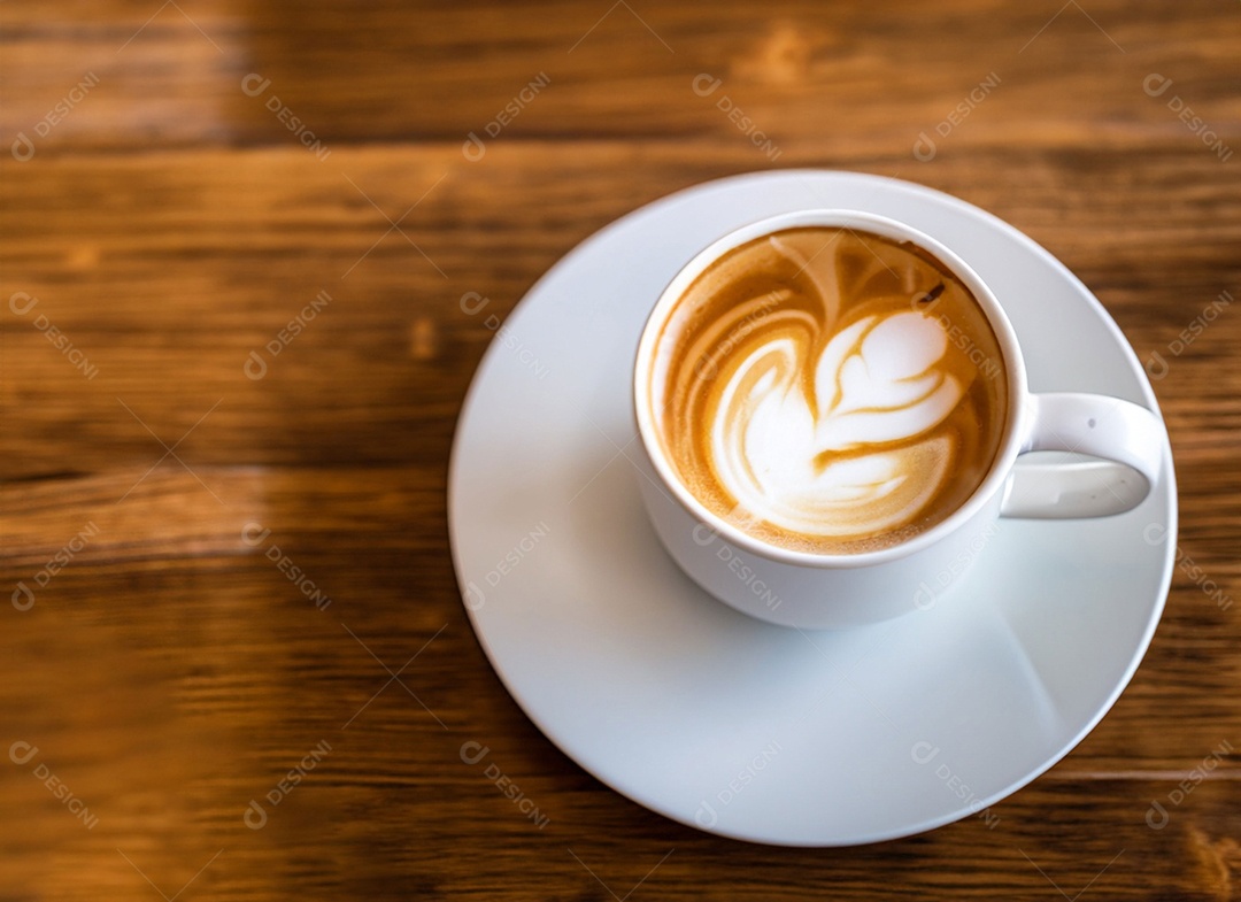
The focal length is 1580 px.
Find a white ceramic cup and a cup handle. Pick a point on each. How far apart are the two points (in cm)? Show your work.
White ceramic cup: pixel (931, 548), depth: about 31.1 cm
Cup handle: pixel (1092, 438), depth: about 31.2 cm
Gap in the image plane: about 3.9 cm
Depth gap = 31.2 - 31.1 = 0.1 cm
Distance = sqrt(gap in the image plane^2 + depth gap^2) = sqrt(3.9^2 + 0.1^2) = 3.9 cm
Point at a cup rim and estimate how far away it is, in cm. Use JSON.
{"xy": [879, 230], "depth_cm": 34.4}
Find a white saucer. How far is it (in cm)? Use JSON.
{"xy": [741, 672], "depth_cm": 33.5}
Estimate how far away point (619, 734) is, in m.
0.33
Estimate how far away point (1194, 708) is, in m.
0.35
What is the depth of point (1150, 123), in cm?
41.2
